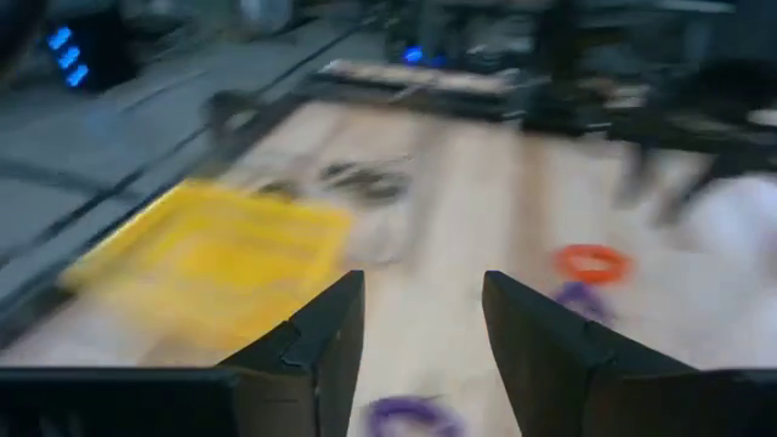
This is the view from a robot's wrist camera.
If depth keying removed only the more distant of the orange keychain at column 578, row 253 and the purple keychain at column 414, row 408, would the purple keychain at column 414, row 408 disappear from the picture?
[A] yes
[B] no
[B]
To hold on to the orange keychain at column 578, row 253 with a single half-width crop, which side should I cut away, left or right?
[A] left
[B] right
[A]
After a quarter turn clockwise of the image, which of the purple keychain at column 414, row 408 or the orange keychain at column 578, row 253 lies closer to the right edge?
[A] the orange keychain
[B] the purple keychain
[A]
Measured horizontally, which is nearer the right border of the photo: the orange keychain at column 578, row 253 or the purple keychain at column 414, row 408?
[A] the orange keychain
[B] the purple keychain
[A]
